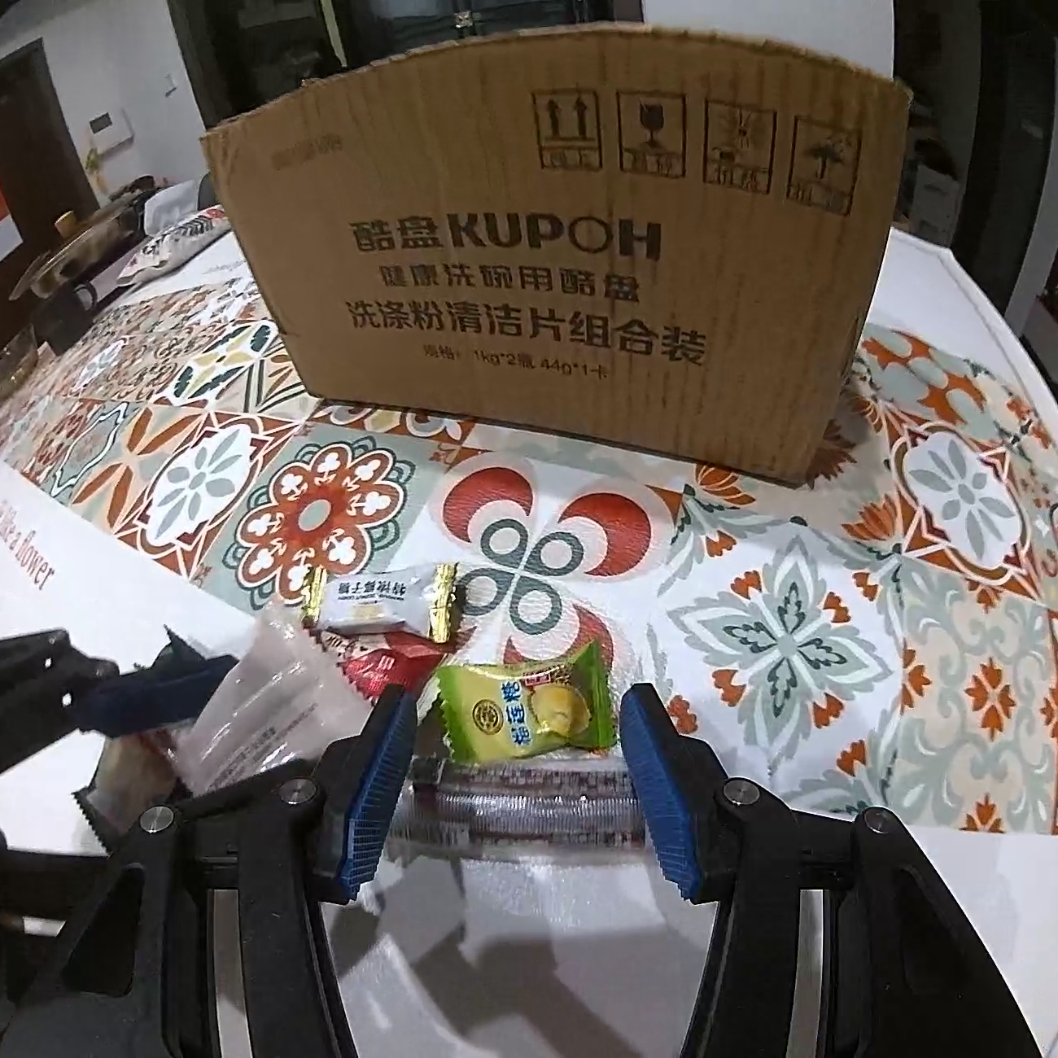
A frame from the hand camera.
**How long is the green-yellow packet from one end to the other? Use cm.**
4.6 centimetres

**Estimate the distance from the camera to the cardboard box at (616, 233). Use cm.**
11.5 centimetres

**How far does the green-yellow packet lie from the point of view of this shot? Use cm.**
12.7 centimetres

